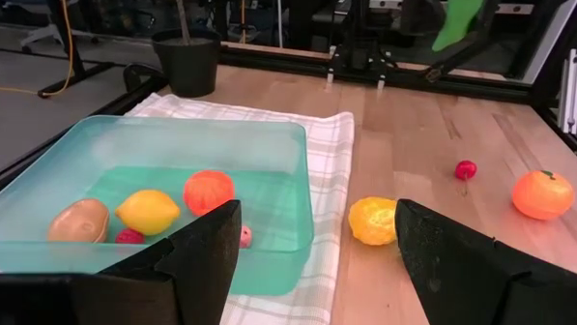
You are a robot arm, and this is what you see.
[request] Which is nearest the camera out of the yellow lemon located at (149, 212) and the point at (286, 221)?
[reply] the yellow lemon located at (149, 212)
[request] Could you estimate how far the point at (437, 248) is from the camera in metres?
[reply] ~0.079 m
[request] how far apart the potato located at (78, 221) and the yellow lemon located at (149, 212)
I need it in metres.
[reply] ~0.055 m
